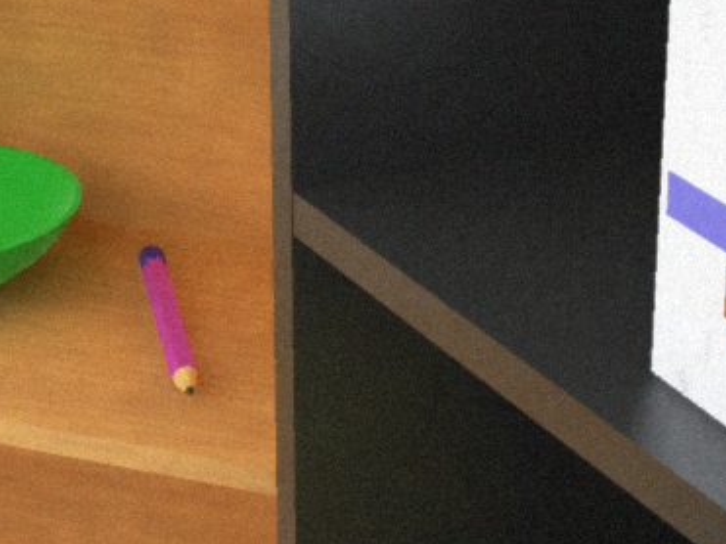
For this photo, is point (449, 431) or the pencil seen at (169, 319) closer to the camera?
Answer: point (449, 431)
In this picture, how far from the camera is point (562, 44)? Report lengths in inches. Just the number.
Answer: 25.1
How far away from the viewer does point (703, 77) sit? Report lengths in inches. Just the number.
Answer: 18.6
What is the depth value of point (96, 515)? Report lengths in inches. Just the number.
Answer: 41.6
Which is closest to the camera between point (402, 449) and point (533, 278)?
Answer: point (533, 278)
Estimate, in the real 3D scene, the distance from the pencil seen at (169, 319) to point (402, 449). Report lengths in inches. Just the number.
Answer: 9.4
